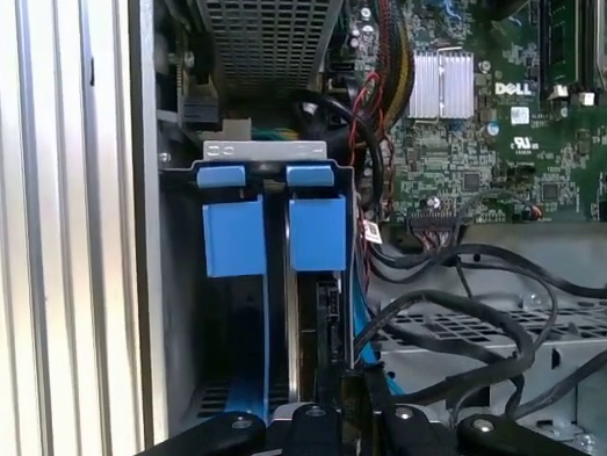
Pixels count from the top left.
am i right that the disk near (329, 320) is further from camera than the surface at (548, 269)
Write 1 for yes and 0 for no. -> 0
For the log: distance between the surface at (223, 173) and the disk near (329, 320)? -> ~0.067 m.
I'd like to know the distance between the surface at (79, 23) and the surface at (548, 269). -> ~0.369 m.
